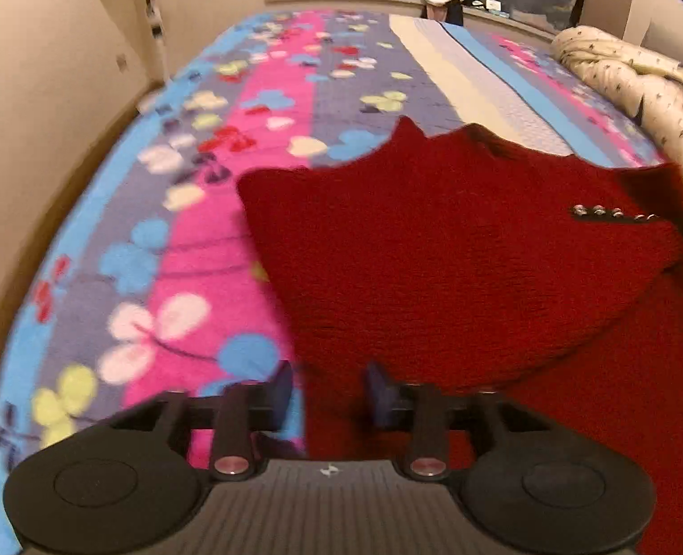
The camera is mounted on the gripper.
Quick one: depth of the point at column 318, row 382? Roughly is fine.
Approximately 6 inches
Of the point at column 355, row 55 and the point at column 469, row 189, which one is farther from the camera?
The point at column 355, row 55
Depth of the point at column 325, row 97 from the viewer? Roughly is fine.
Approximately 17 inches
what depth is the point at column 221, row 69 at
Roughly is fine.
Approximately 20 inches
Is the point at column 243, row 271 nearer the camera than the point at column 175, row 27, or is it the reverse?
The point at column 243, row 271
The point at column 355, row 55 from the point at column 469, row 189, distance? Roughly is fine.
Approximately 19 inches
